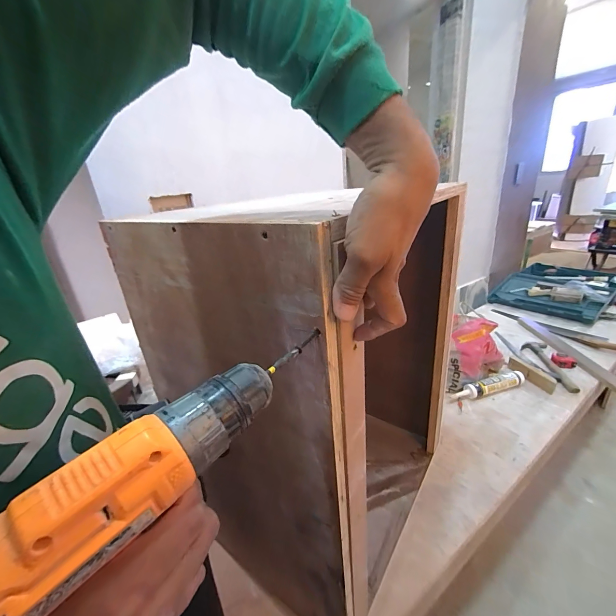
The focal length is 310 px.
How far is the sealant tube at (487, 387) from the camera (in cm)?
104.0
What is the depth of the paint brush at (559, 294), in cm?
152.3
